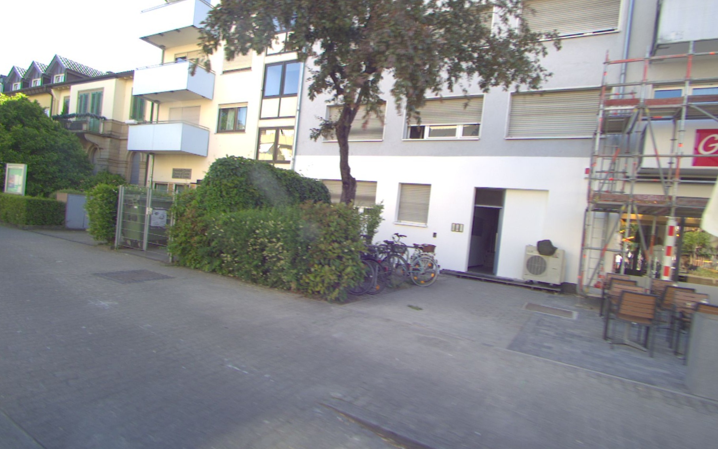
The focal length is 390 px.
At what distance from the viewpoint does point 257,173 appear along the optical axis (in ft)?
30.1

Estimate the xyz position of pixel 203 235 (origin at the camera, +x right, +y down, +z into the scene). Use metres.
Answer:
(-3.30, 0.24, 8.26)

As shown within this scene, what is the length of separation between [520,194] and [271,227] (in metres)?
8.33

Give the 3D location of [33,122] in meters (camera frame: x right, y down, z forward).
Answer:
(-14.29, -4.31, 17.17)

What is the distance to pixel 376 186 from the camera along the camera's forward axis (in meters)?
14.5

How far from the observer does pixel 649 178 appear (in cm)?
1016

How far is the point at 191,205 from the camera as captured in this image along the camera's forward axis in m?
8.42

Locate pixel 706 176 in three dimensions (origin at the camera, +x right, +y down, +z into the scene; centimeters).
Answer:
(860, -113, 978)

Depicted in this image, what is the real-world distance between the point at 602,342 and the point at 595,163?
15.1 feet

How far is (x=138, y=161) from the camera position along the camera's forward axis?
2226 centimetres

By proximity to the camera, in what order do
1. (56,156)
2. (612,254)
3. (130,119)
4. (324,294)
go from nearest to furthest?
(324,294), (612,254), (56,156), (130,119)

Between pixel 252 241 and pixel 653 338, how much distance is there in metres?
7.13

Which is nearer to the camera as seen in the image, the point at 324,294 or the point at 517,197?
the point at 324,294

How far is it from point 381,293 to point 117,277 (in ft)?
15.7

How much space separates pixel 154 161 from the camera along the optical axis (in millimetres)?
21069

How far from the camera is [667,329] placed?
7.42m

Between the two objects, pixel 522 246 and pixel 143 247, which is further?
pixel 522 246

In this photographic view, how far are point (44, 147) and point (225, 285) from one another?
1504cm

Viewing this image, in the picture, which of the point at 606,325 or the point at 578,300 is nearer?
the point at 606,325

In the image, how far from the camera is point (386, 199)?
46.0ft

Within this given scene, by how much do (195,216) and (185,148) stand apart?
441 inches

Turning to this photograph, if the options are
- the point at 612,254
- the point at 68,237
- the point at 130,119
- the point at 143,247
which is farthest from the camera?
the point at 130,119

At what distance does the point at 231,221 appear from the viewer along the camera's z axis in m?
7.62
